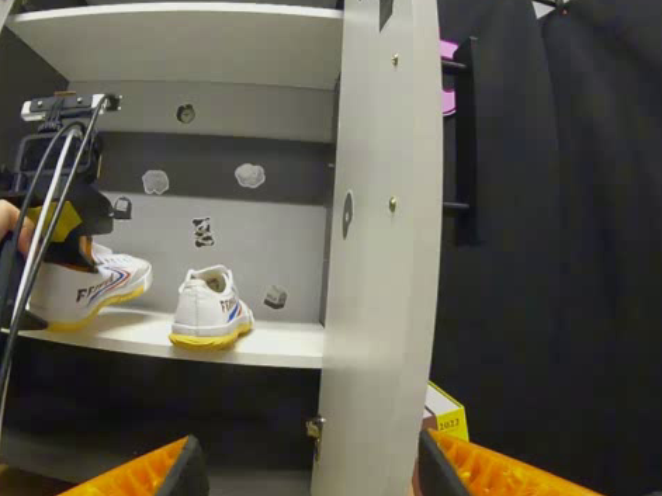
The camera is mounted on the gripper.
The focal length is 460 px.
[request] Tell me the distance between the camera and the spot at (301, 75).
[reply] 67.7 centimetres.
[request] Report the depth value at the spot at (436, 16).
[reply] 21.2 centimetres.
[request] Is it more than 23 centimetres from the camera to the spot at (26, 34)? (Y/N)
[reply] Y.
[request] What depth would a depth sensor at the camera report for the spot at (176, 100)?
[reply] 71.2 centimetres.
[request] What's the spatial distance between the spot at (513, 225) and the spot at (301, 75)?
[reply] 57.8 centimetres.
